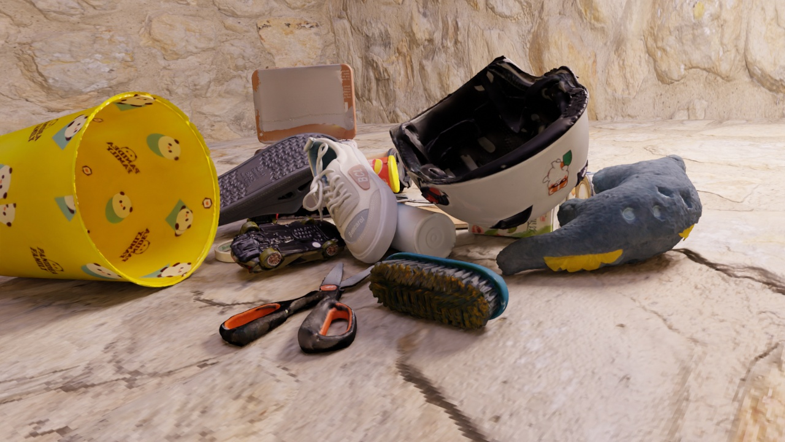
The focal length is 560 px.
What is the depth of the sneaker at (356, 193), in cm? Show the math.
Edge pixels: (304, 147), (394, 236)
Physical size across the view ≈ 16.9 cm
Apparent size = √((394 - 304)² + (236 - 147)²) = 127 px
Depth = focal length × physical size / apparent size = 560 × 16.9 / 127 = 74.5 cm
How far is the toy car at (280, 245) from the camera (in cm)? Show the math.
Edge pixels: (230, 248), (344, 242)
Physical size across the view ≈ 14.6 cm
Apparent size = √((344 - 230)² + (248 - 242)²) = 114 px
Depth = focal length × physical size / apparent size = 560 × 14.6 / 114 = 71.7 cm
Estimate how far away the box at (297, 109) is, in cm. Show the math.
Edge pixels: (253, 101), (355, 101)
Physical size across the view ≈ 18.0 cm
Apparent size = 355 - 253 = 102 px
Depth = focal length × physical size / apparent size = 560 × 18.0 / 102 = 98.8 cm
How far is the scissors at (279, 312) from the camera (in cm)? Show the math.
Edge pixels: (223, 339), (372, 266)
Physical size across the view ≈ 17.0 cm
Apparent size = √((372 - 223)² + (339 - 266)²) = 166 px
Depth = focal length × physical size / apparent size = 560 × 17.0 / 166 = 57.3 cm
